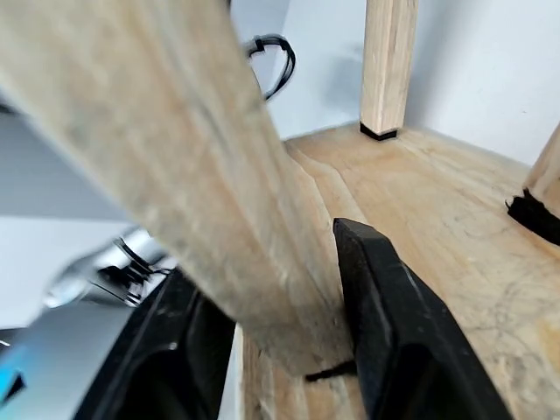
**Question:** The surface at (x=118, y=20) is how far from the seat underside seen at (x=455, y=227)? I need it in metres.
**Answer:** 0.148 m

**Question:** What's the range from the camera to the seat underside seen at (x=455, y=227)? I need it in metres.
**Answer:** 0.133 m

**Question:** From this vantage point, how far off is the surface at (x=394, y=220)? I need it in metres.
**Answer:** 0.145 m

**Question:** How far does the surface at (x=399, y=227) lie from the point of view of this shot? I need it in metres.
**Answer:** 0.140 m

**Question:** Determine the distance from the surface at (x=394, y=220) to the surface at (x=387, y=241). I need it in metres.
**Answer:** 0.081 m

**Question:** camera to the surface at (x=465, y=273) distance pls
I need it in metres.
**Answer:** 0.111 m

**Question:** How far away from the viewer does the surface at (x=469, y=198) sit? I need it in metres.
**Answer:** 0.151 m

